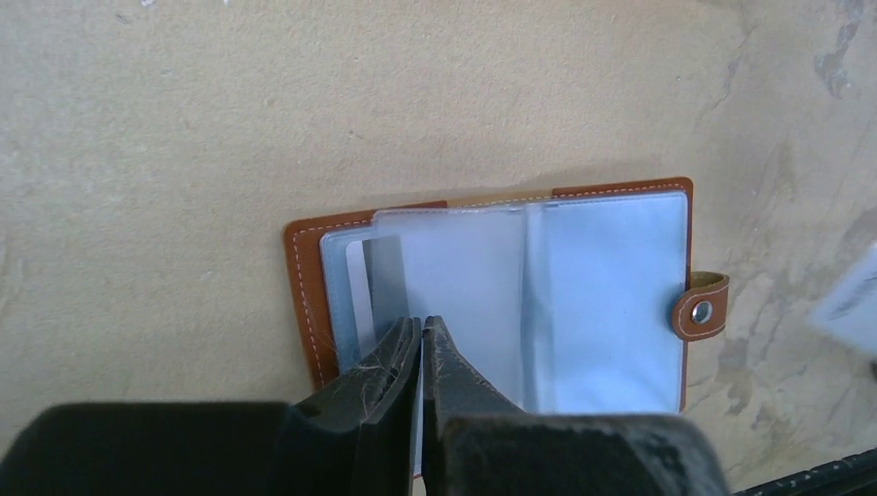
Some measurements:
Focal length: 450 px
Input: Given the fingertips' 4 in straight-line range, does the wallet lie out of range?
[a] Yes [b] No
Output: [b] No
Input: Please determine whether the white credit card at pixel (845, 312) exceeds 6 in in straight-line distance from the gripper's fingertips.
[a] Yes [b] No
Output: [a] Yes
